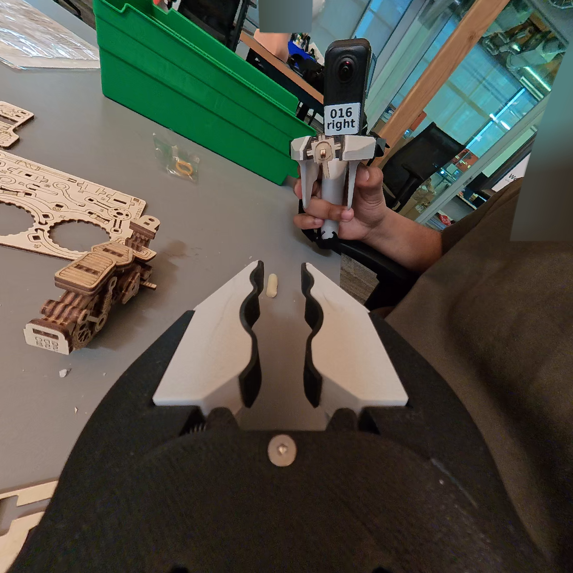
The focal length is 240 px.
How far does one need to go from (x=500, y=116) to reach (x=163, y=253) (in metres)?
6.313

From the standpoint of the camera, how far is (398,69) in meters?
4.214

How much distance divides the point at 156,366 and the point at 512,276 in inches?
11.47

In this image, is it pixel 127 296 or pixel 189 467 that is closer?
pixel 189 467

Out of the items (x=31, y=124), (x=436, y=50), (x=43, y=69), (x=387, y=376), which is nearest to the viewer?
(x=387, y=376)

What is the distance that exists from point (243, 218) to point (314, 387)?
25.9cm

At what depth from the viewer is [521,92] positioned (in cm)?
402.0

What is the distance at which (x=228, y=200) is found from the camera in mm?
307

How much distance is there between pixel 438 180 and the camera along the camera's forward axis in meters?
3.979

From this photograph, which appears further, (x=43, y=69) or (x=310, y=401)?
(x=43, y=69)

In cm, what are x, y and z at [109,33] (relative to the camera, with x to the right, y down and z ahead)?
(-19.7, -28.0, 26.7)

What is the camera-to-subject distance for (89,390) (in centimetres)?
12.4

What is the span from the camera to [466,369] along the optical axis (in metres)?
0.213

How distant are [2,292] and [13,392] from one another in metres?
0.058

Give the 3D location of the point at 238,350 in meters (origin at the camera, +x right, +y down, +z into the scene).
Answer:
(-0.015, 0.021, 0.078)

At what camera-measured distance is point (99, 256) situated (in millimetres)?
120

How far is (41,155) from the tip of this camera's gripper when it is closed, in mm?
231

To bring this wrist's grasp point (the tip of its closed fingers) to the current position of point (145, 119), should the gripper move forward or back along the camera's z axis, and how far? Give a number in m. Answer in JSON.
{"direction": "forward", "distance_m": 0.177}

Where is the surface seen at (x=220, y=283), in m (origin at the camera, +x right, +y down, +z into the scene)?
(-0.058, -0.003, 0.214)

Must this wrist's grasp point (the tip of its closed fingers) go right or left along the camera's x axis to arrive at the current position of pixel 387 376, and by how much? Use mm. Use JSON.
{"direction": "right", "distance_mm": 29}

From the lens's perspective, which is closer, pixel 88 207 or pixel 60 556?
pixel 60 556

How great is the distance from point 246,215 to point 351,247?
168mm

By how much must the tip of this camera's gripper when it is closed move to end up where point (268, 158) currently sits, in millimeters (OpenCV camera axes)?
(-29, -190, 230)

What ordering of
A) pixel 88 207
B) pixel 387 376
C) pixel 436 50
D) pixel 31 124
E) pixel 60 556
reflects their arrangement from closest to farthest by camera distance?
pixel 60 556
pixel 387 376
pixel 88 207
pixel 31 124
pixel 436 50

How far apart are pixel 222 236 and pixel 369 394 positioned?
0.227 m

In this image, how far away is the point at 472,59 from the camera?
4.022 meters

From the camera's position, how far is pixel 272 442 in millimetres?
52
